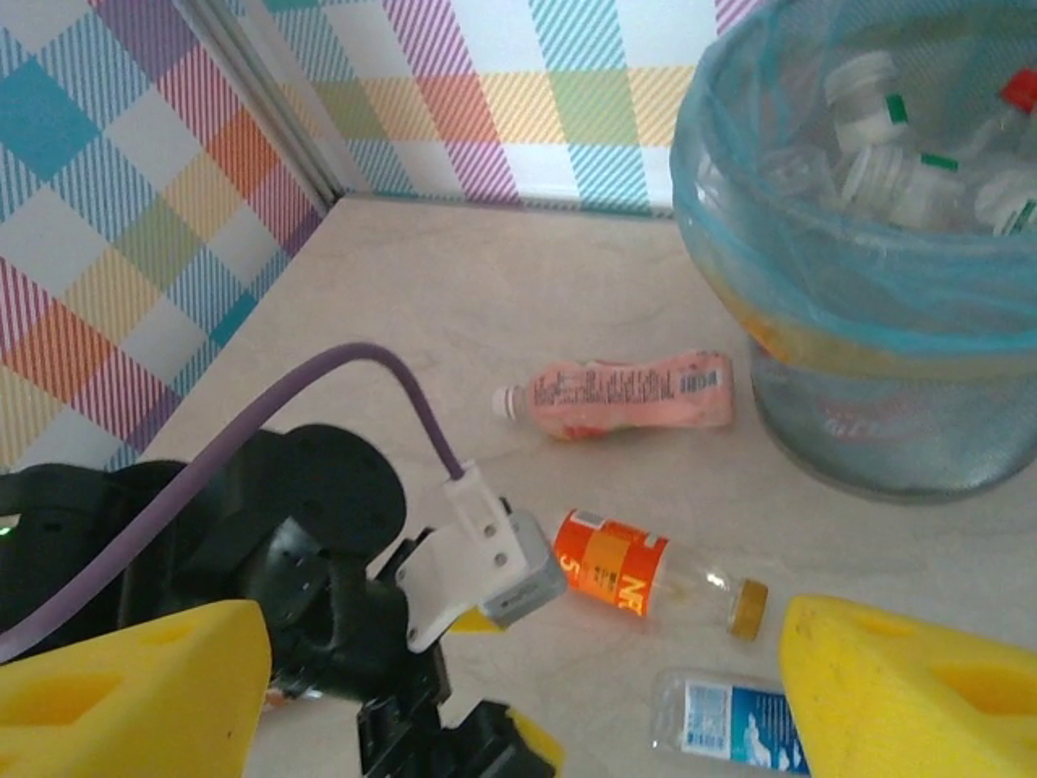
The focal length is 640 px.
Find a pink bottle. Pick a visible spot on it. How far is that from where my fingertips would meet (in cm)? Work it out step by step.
Where the fingertips would meet: pixel (521, 631), depth ≈ 9.3 cm
Pink bottle: pixel (577, 401), depth ≈ 53.8 cm
Ahead = object depth - fingertip depth = 53.8 - 9.3 = 44.5 cm
Right of the fingertips ≈ 5.5 cm
Down from the fingertips ≈ -2.7 cm
Distance = √(ahead² + right² + down²) = √(44.5² + 5.5² + (-2.7)²) = 44.9 cm
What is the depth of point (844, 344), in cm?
30.4
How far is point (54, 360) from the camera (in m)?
0.715
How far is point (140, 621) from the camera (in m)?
0.225
